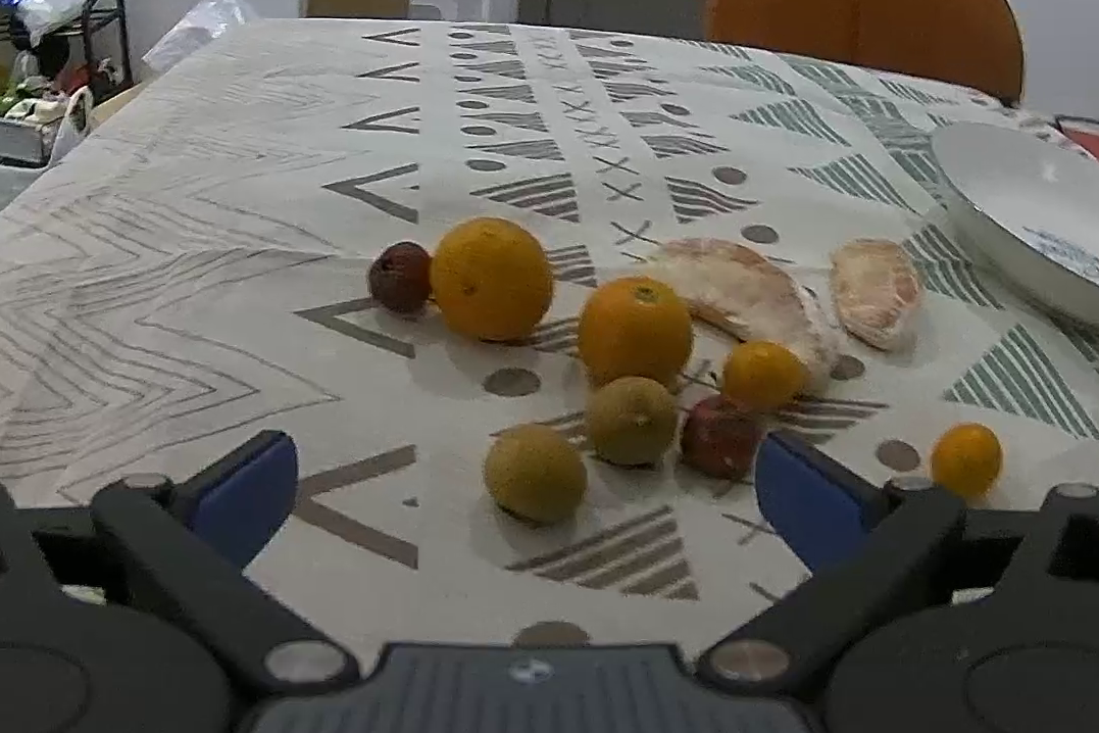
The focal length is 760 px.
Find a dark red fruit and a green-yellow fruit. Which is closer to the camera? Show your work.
Dark red fruit: at (397, 280), depth ≈ 26.6 cm
Green-yellow fruit: at (534, 469), depth ≈ 19.3 cm
Compare the depths: 19.3 < 26.6
Closer to the camera: green-yellow fruit
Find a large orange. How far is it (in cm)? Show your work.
Position in the image: (488, 271)
Opposite edges: (492, 217), (492, 341)
Size in the image = 341 − 217 = 124 px
Actual size ≈ 4.1 cm
Distance from the camera = focal length × actual size ÷ size in the image = 760 × 4.1 ÷ 124 = 25.1 cm
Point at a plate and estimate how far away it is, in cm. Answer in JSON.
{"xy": [1084, 238], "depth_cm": 37.9}
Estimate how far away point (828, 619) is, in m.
0.065
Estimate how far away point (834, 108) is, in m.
0.502
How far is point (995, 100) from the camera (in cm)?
59.7
